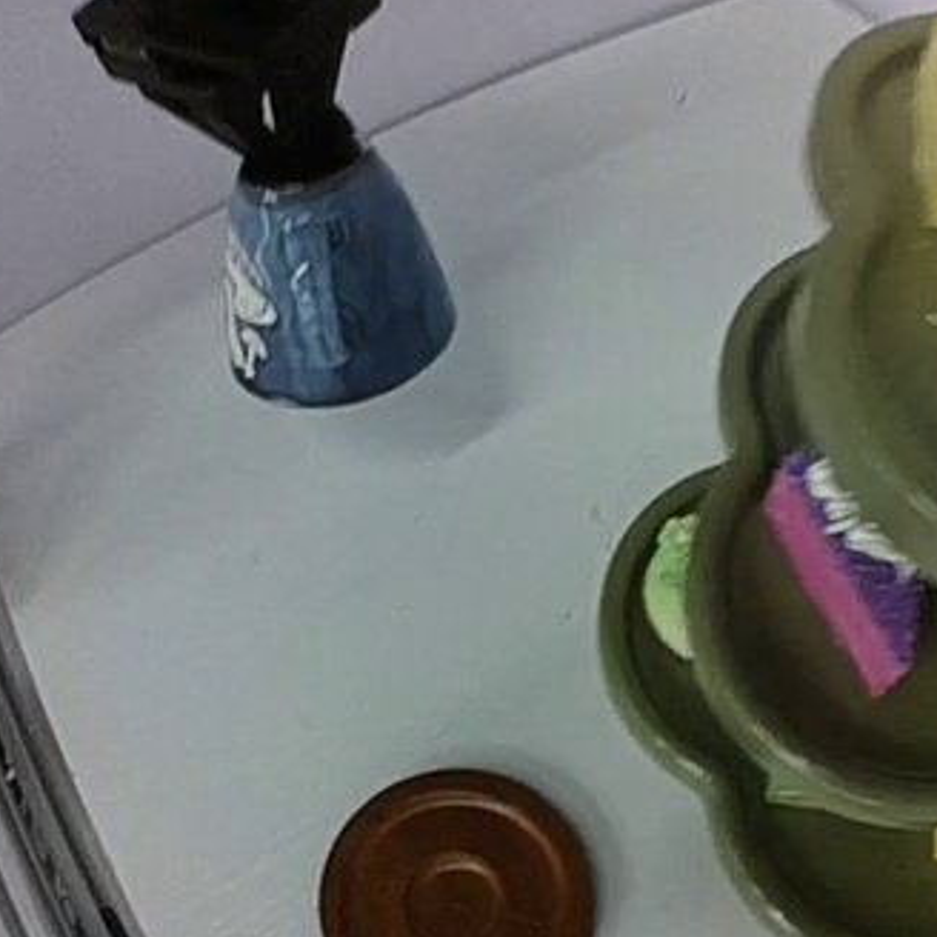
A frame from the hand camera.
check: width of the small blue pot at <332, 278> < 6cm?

no

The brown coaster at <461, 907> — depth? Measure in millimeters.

~369mm

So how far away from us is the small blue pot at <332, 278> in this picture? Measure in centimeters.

~33.4cm

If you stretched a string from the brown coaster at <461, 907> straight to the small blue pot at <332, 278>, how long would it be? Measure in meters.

~0.244m

